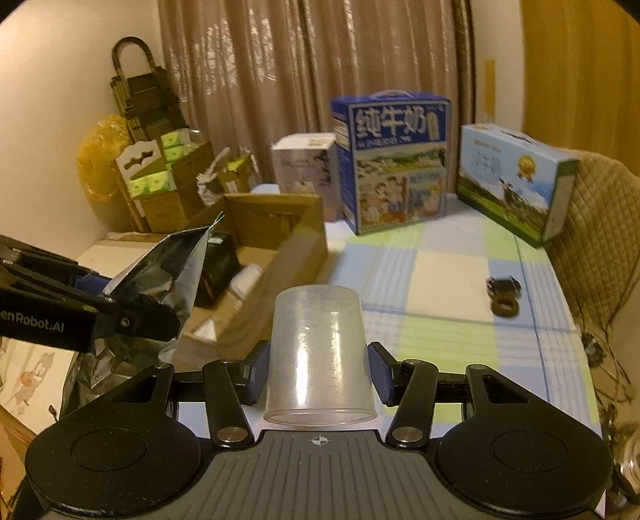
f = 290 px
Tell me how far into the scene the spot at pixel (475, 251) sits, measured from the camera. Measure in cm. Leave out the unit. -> 55.0
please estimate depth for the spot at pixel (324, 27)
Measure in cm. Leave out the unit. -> 116.5
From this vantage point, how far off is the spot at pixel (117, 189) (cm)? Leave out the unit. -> 134.3
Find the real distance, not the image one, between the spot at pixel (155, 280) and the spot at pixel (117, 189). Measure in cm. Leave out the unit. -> 166.0
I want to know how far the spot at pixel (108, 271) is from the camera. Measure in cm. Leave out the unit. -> 119.0
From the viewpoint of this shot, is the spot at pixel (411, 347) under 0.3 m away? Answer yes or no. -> no
